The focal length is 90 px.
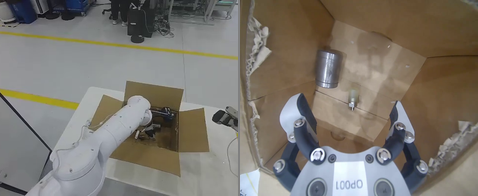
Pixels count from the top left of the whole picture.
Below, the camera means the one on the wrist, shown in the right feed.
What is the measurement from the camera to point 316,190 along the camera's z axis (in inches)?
1.82

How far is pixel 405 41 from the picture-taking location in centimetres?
15.8

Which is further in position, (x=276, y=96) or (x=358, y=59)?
(x=358, y=59)

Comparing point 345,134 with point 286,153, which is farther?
point 345,134

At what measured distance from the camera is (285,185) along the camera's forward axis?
0.175ft

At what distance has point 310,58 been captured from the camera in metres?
0.17

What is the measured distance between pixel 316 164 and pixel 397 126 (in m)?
0.07

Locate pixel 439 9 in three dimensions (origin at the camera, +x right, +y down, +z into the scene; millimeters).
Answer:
(77, -78, 67)

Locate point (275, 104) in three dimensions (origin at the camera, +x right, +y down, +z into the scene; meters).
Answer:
(-0.119, 0.013, 0.131)

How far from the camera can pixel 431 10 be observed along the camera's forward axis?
7.3cm

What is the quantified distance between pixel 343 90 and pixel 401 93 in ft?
0.48

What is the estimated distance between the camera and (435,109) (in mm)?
124

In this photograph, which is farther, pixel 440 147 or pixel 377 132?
pixel 377 132

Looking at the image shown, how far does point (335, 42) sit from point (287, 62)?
0.12m

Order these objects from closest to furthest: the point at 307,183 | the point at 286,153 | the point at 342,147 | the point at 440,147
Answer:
the point at 307,183, the point at 286,153, the point at 440,147, the point at 342,147

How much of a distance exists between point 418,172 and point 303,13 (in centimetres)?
20.9

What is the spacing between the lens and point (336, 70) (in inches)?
7.27

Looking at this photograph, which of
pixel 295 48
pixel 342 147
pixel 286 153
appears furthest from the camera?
pixel 342 147

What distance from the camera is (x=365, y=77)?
0.22m

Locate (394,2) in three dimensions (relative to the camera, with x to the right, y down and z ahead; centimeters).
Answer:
(4.2, -9.5, 8.2)

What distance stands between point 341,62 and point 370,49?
72 mm

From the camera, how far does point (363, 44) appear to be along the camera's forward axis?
0.19 metres

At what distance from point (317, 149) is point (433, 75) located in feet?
0.67
